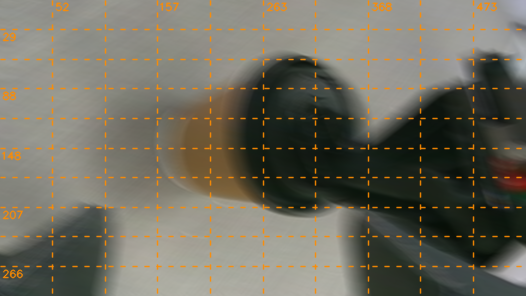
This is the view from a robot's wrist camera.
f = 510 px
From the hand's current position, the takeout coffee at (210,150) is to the left.
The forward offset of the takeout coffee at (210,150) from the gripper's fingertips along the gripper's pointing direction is 10.0 cm.
